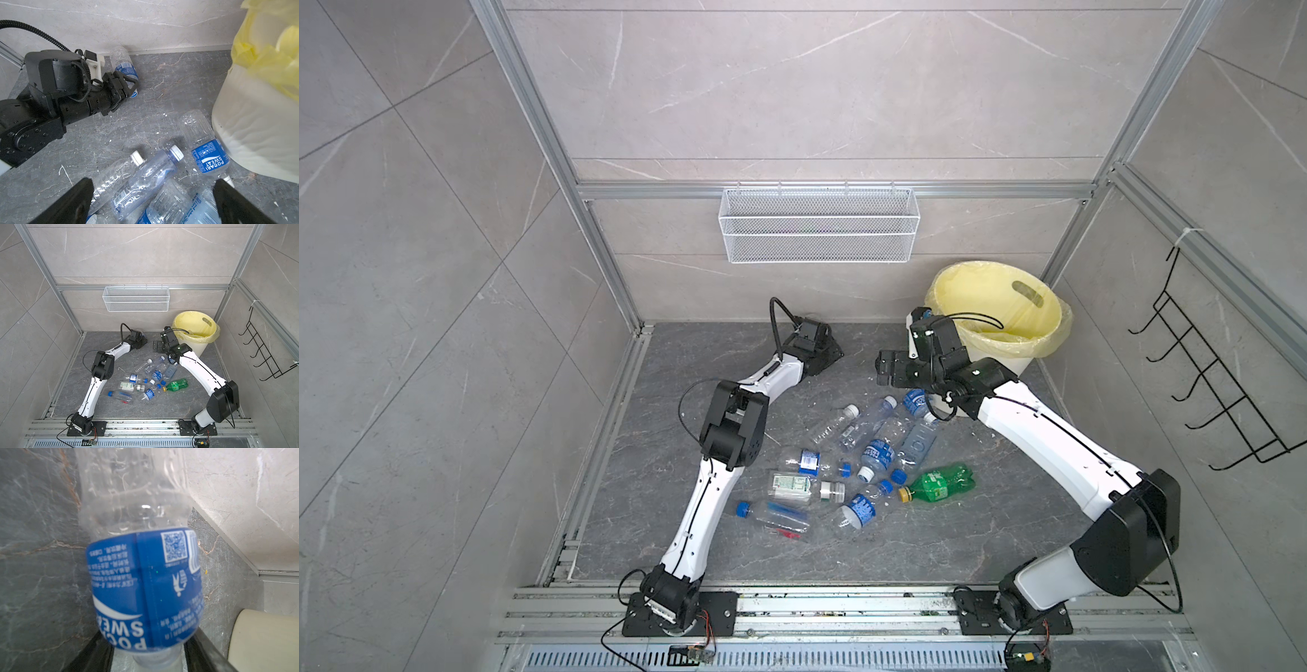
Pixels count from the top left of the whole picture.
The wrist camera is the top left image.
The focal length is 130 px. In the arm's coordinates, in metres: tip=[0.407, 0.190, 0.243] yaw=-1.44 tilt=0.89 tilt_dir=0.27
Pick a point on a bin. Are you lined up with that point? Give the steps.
Bin: pixel (263, 136)
Where the gripper would land, going straight down: (167, 174)
Offset right in the picture: about 0.121 m
Offset up in the picture: about 0.042 m
Picture right, in the arm's axes = (cos(yaw), sin(yaw)) = (cos(-1.44), sin(-1.44)) = (0.130, -0.991)
Picture up, in the arm's axes = (-sin(yaw), cos(yaw)) = (0.991, 0.130)
Move = offset right * picture right + offset up * picture up = 0.121 * (0.130, -0.991) + 0.042 * (0.991, 0.130) = (0.057, -0.114) m
Target = tip + move = (0.407, 0.190) + (0.057, -0.114) = (0.464, 0.076) m
Distance to move = sqrt(0.057^2 + (-0.114)^2) = 0.127 m
Lined up (within 0.02 m)? 0.127 >= 0.02, so no
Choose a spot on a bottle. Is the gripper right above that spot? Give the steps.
Bottle: pixel (123, 64)
Where the gripper would land, going straight down: (167, 174)
Offset right in the picture: about -0.112 m
Offset up in the picture: about 0.275 m
Picture right, in the arm's axes = (cos(yaw), sin(yaw)) = (cos(-1.44), sin(-1.44)) = (0.130, -0.991)
Picture up, in the arm's axes = (-sin(yaw), cos(yaw)) = (0.991, 0.130)
Move = offset right * picture right + offset up * picture up = -0.112 * (0.130, -0.991) + 0.275 * (0.991, 0.130) = (0.258, 0.147) m
Target = tip + move = (0.407, 0.190) + (0.258, 0.147) = (0.665, 0.337) m
Distance to move = sqrt(0.258^2 + 0.147^2) = 0.297 m
Lined up (within 0.02 m)? 0.297 >= 0.02, so no
